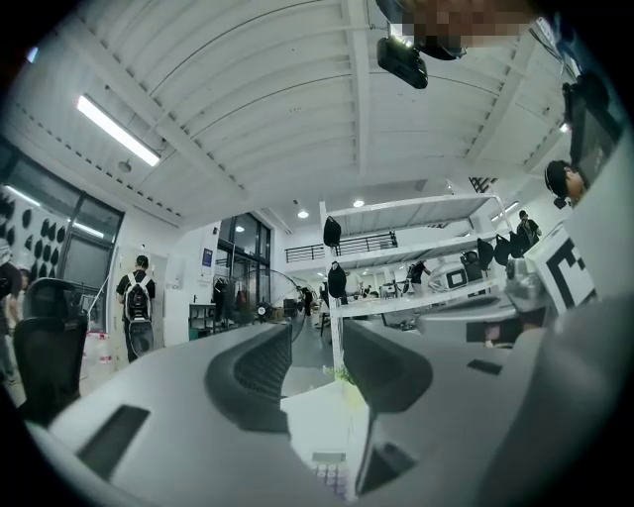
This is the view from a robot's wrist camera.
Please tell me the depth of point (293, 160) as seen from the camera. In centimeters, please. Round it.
183 cm.
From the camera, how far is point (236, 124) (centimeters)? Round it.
119 cm.
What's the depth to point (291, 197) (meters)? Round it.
2.22 m.
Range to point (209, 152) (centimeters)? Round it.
145 cm.
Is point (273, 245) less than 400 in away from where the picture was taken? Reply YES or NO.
YES.
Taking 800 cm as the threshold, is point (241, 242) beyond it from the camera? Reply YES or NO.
NO.
